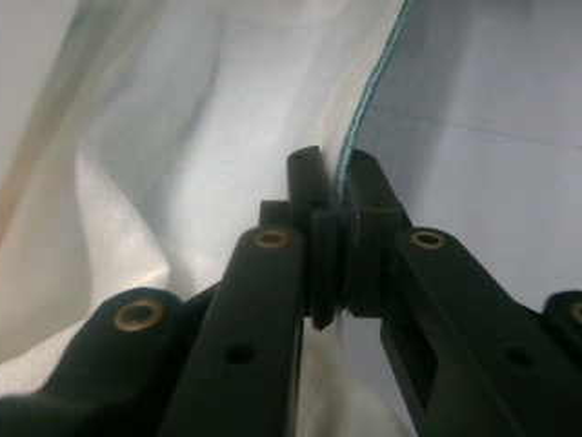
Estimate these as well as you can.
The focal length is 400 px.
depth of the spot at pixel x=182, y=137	16 centimetres.
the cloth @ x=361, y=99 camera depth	11 centimetres.
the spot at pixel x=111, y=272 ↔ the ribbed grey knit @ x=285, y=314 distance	No ribbed grey knit visible.
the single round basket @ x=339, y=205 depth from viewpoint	Not found.
